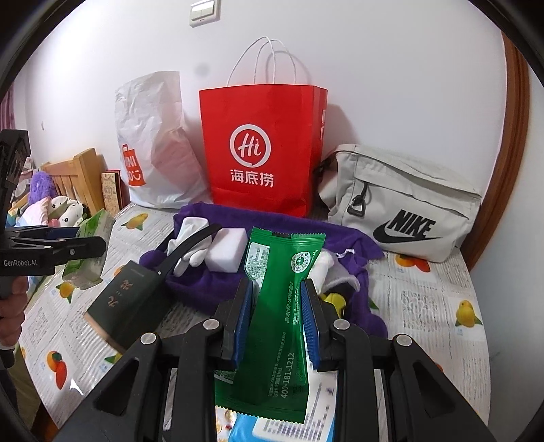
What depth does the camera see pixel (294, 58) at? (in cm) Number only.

33.8

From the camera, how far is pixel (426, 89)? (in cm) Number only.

28.4

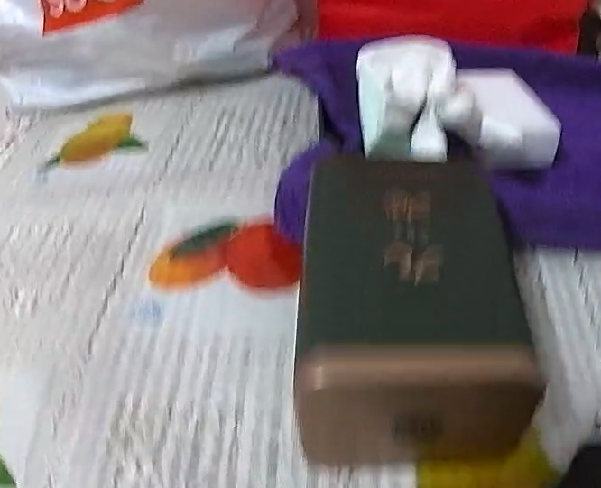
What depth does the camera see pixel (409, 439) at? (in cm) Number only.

18.0

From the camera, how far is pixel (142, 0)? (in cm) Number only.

35.7

